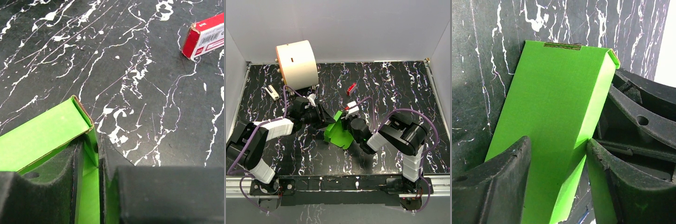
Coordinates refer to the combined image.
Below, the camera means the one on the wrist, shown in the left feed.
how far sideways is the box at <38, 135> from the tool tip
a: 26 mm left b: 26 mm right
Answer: a
